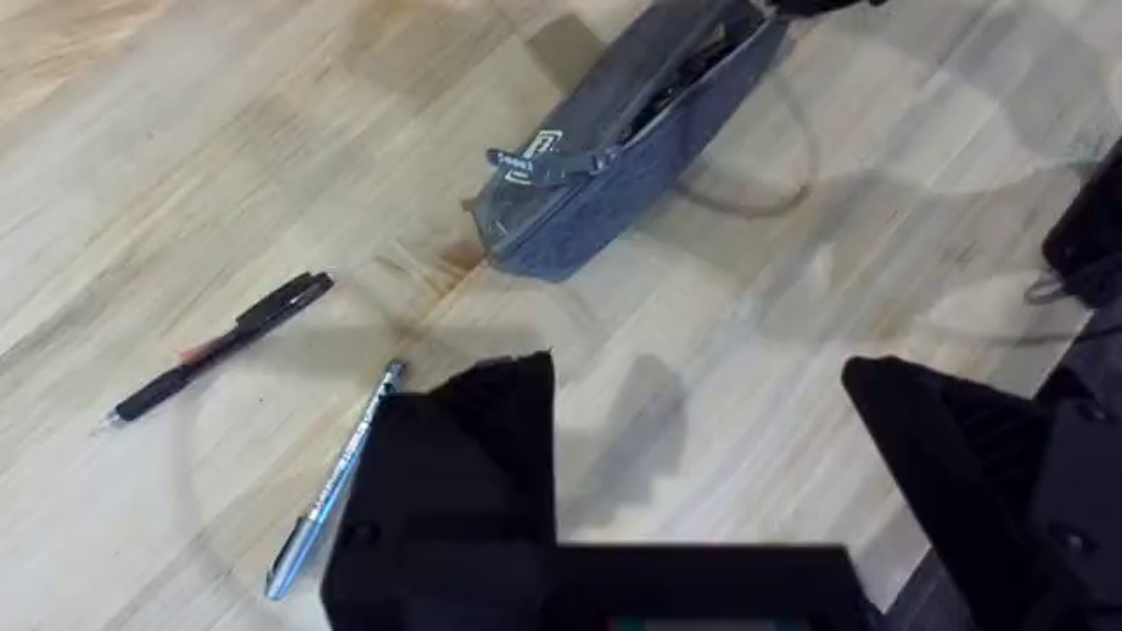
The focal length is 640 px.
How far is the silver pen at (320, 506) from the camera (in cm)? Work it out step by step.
True size ~ 14.4 cm
Endpoints: (268, 598), (404, 363)
Size in pixels = sqrt((404 - 268)**2 + (598 - 363)**2) = 272 px
Distance from the camera = focal length * true size / size in pixels = 640 * 14.4 / 272 = 33.9 cm
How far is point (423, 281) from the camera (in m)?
0.38
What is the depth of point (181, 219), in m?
0.36
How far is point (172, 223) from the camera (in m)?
0.36
